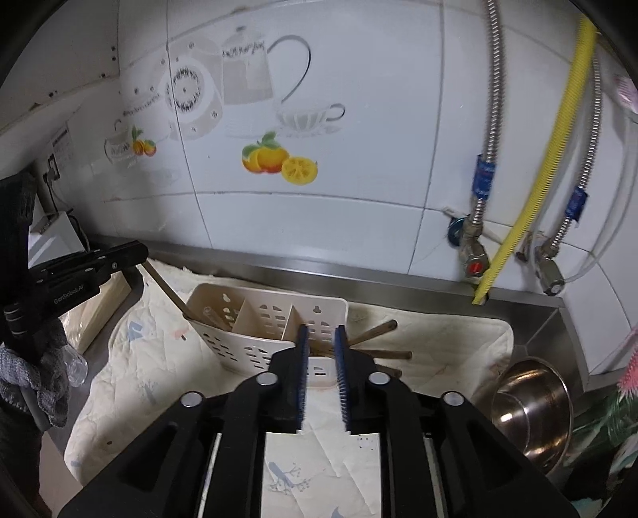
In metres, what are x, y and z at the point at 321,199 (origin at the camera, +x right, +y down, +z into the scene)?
(0.004, -0.090, 0.301)

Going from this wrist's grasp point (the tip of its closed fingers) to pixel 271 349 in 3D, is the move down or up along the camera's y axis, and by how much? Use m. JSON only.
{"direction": "down", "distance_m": 0.050}

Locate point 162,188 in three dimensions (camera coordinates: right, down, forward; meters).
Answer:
(-0.267, -0.142, 0.343)

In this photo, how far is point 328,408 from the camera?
31.2 cm

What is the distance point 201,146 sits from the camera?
0.279m

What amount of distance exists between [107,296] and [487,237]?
0.753 metres

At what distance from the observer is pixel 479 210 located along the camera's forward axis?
0.709 ft

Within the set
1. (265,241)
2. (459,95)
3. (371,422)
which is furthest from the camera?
(265,241)

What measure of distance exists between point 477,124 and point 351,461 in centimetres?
43.0

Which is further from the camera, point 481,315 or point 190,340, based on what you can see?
point 190,340

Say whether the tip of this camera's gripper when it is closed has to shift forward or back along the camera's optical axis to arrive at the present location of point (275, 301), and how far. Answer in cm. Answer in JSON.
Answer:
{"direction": "forward", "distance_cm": 17.1}

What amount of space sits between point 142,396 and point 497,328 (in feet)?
2.032

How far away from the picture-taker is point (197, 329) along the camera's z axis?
278 mm

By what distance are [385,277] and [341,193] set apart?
0.138 meters

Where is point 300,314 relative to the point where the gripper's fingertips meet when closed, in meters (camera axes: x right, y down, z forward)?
(-0.023, 0.018, 0.176)

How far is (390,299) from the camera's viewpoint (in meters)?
0.354

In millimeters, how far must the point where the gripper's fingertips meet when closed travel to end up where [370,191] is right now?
207

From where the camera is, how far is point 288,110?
0.230 meters

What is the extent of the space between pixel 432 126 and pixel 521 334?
396 millimetres

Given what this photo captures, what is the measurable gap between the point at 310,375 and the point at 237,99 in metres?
0.362

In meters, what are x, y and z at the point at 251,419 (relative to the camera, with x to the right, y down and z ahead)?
(-0.017, 0.037, 0.052)

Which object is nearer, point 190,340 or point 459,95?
point 459,95

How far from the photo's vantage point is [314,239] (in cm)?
34.8

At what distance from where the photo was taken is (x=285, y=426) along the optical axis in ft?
0.186

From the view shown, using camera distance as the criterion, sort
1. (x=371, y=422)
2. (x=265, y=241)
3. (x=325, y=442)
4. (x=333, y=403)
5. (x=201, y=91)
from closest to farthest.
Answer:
(x=371, y=422), (x=201, y=91), (x=325, y=442), (x=333, y=403), (x=265, y=241)

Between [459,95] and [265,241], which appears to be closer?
[459,95]

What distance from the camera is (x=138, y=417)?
273 millimetres
